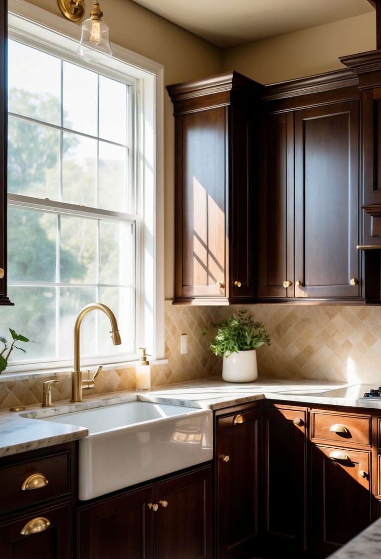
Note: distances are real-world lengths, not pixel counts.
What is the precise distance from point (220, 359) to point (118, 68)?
1884 millimetres

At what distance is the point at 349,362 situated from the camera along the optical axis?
3497mm

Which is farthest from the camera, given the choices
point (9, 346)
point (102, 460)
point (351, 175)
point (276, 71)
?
point (276, 71)

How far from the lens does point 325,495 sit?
2952mm

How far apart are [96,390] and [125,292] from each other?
0.59 meters

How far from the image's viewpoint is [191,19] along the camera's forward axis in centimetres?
353

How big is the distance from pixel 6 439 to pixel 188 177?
6.56ft

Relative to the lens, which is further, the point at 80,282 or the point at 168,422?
the point at 80,282

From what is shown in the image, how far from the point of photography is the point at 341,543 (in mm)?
2896

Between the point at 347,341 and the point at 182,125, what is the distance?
5.18 feet

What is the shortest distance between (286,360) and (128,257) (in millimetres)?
1182

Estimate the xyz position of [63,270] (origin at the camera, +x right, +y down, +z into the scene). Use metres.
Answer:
(-0.61, -0.04, 2.93)

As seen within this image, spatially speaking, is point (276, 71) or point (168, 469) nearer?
point (168, 469)

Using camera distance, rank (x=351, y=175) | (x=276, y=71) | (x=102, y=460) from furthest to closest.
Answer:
1. (x=276, y=71)
2. (x=351, y=175)
3. (x=102, y=460)

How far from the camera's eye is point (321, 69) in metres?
3.61

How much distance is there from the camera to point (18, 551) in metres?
1.89

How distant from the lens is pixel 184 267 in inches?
138

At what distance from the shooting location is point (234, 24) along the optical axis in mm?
3625

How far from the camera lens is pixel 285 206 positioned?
342 cm

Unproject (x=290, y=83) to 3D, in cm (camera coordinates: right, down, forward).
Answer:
(56, -109, 337)

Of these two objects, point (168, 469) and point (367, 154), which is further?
point (367, 154)

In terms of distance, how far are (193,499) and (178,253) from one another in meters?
1.40

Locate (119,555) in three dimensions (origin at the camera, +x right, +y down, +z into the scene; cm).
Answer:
(-26, 102, 226)
